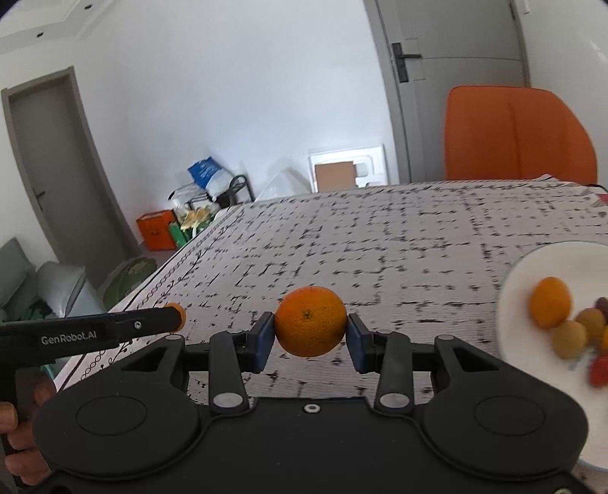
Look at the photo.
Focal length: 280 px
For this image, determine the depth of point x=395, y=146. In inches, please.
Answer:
59.2 inches
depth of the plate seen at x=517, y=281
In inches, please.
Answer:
6.7 inches
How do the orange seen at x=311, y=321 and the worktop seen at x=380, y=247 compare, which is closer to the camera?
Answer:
the orange
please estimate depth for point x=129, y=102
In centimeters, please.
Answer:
173.8 centimeters
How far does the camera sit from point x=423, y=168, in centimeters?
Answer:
152.4 centimeters
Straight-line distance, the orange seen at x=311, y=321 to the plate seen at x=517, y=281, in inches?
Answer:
6.3 inches
